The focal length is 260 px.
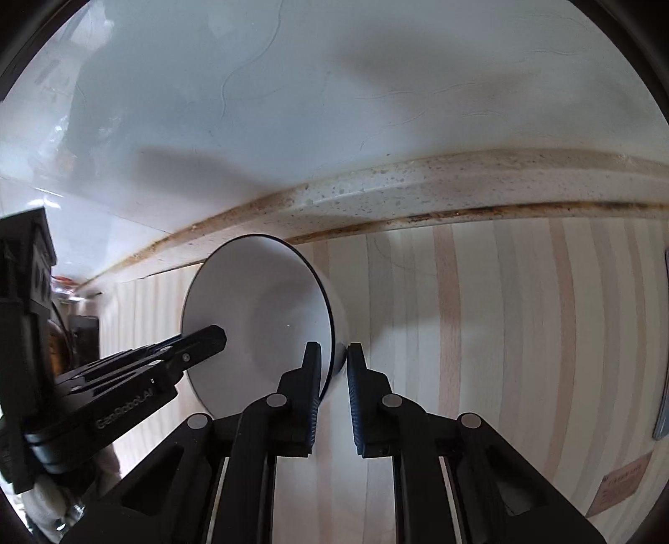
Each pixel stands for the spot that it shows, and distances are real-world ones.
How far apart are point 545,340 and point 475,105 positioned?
0.437 feet

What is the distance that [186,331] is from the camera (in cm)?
15.0

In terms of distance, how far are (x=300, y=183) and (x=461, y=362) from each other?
0.142 m

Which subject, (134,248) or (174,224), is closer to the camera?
(174,224)

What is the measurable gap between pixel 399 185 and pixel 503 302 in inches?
3.57

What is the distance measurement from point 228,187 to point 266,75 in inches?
3.36

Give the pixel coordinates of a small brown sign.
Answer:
(623, 486)

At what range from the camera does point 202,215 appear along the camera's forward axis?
0.172 m

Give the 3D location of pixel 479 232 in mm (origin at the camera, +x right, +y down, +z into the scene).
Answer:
(91, -31, 139)

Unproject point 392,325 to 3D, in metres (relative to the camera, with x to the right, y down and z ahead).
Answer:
(0.037, 0.026, 0.154)

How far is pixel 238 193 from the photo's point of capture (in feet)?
0.486

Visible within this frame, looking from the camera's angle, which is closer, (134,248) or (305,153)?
(305,153)

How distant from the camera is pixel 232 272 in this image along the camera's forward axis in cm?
15.0

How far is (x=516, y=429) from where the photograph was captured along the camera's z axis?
0.360 ft

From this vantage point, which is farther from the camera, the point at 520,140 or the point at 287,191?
the point at 287,191

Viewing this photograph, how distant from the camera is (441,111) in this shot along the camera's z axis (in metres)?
0.083

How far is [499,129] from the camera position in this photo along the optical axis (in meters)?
0.086

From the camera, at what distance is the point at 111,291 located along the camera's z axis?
35.6 cm
